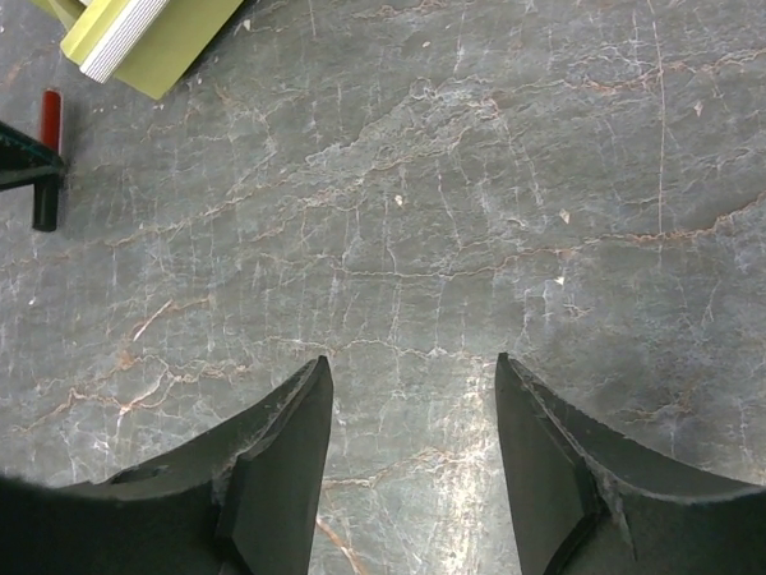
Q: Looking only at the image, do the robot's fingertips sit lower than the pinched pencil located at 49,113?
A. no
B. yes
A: B
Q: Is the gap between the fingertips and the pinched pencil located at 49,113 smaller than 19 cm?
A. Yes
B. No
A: B
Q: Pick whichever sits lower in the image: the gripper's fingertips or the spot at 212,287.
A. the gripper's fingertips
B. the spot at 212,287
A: A
